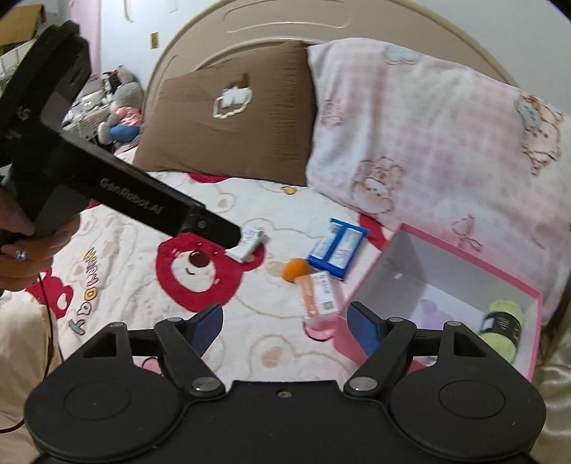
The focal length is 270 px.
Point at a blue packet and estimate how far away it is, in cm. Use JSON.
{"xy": [332, 255], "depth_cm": 47.7}
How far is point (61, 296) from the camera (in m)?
0.440
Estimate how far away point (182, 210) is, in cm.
13.2
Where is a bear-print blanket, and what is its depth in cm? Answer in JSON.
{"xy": [120, 270], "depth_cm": 50.2}
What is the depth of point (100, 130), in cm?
100.7
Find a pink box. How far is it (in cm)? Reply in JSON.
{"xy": [425, 281], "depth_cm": 42.9}
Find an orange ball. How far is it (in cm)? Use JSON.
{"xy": [298, 266], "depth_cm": 45.4}
